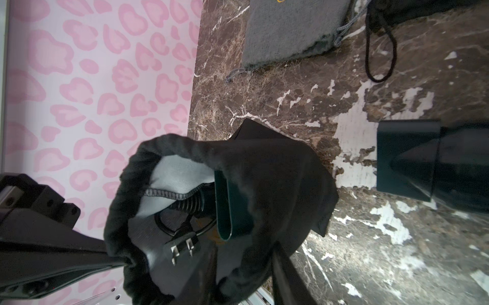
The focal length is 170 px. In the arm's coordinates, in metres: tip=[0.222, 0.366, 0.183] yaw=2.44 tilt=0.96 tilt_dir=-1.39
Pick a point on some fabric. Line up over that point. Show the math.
Fabric: pixel (291, 29)
Where the gripper would land: (349, 206)
Gap right in the image ≈ -0.069 m
Gap up in the image ≈ 0.254 m
Image right, in the arm's axes = (cos(yaw), sin(yaw)) = (cos(2.44), sin(2.44)) = (-0.764, 0.645)
Image up, in the arm's axes = (-sin(yaw), cos(yaw)) = (-0.645, -0.764)
Move = gap right · image right + gap up · image up = -0.069 · (-0.764, 0.645) + 0.254 · (-0.645, -0.764) = (-0.111, -0.239) m
Goal = tip + move = (0.222, 0.366) + (-0.111, -0.239) = (0.111, 0.127) m
Length of the move = √((-0.111)² + (-0.239)²) = 0.264 m
Lined up already (within 0.02 m)? 0.264 ≥ 0.02, so no
